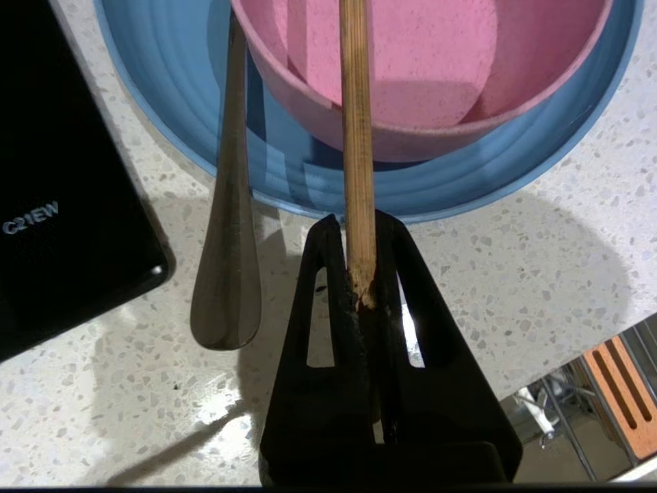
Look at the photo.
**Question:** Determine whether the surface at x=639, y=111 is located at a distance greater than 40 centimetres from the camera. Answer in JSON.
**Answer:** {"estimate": false}

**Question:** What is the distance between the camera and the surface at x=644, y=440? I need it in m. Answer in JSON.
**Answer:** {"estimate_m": 0.470}

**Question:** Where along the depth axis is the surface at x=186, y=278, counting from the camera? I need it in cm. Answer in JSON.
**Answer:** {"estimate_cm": 18.0}

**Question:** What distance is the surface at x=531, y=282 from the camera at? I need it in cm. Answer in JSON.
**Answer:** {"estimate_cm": 18.5}

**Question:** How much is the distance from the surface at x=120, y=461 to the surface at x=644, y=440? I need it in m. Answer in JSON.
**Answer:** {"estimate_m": 0.528}

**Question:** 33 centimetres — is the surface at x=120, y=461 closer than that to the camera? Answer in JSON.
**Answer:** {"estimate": true}

